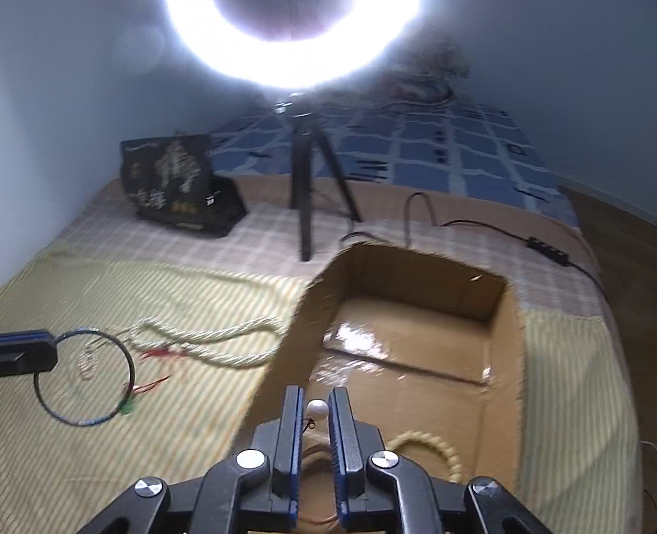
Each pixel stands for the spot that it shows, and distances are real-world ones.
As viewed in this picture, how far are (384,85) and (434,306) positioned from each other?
3.002 ft

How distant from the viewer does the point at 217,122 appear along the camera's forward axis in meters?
1.008

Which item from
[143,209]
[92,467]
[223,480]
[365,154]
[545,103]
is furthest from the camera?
[545,103]

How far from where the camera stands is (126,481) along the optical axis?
198 mm

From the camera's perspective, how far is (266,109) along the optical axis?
1.109 meters

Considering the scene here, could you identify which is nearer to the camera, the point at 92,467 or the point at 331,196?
the point at 92,467

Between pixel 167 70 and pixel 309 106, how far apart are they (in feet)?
2.212

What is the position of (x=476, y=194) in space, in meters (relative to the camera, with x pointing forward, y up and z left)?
(0.567, 0.143, -0.278)

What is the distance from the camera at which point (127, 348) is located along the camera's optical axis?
30.8 cm

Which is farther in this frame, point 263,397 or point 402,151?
point 402,151

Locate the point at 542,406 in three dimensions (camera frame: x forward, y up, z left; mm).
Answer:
(235, -119, -199)

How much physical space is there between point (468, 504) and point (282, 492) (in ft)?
0.153

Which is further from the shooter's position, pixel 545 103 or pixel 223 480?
pixel 545 103

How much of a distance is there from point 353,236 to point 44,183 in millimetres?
625

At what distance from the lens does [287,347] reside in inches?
9.48

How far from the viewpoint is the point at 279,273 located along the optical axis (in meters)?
0.389

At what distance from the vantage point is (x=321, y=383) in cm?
27.1

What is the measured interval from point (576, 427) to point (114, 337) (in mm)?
499

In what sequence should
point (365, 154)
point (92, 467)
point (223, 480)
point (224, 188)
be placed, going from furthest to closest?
1. point (365, 154)
2. point (224, 188)
3. point (92, 467)
4. point (223, 480)

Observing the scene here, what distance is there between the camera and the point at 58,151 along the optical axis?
48.6cm

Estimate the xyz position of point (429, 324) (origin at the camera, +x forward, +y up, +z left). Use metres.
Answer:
(0.312, -0.055, -0.100)

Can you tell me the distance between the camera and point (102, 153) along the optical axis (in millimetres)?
608

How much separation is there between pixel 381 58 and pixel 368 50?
0.780 meters
